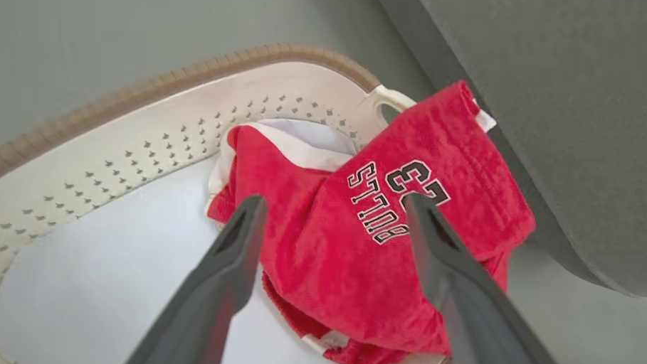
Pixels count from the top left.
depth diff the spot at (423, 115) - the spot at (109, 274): -0.049 m
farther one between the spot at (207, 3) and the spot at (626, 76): the spot at (207, 3)
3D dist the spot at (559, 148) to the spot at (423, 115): 0.160 m
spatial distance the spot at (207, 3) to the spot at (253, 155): 0.250 m
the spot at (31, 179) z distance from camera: 0.192 m
